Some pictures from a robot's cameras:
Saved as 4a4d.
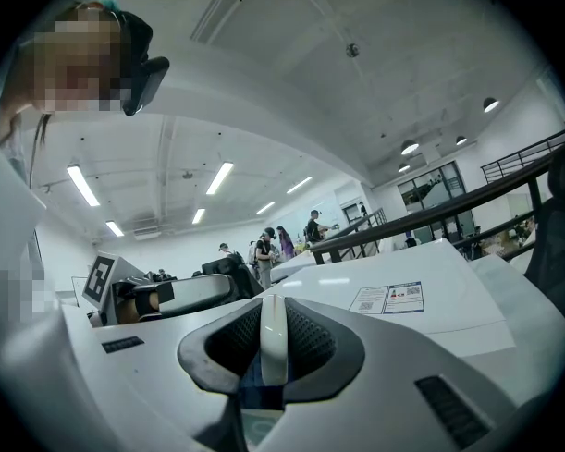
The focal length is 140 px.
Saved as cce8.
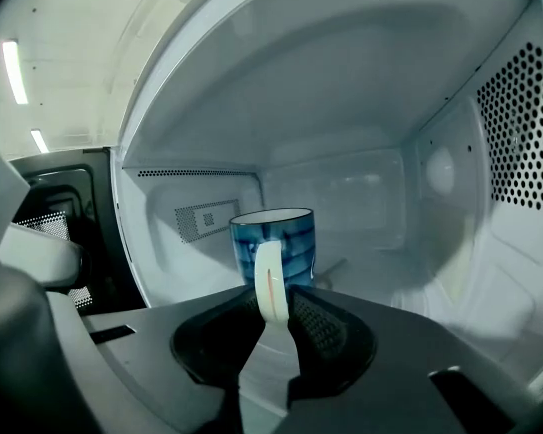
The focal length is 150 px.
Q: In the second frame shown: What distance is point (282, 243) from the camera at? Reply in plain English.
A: Somewhere near 0.11m.
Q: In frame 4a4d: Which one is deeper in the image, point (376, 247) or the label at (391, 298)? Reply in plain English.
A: Probably point (376, 247).
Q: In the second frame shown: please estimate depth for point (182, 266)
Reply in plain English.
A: Maybe 0.20m.
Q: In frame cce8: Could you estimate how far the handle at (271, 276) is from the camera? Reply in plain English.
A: 0.10m.
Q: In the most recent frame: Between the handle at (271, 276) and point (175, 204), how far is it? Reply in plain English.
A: Around 0.17m.
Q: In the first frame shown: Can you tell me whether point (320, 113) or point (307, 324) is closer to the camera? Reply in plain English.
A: I'd say point (307, 324).
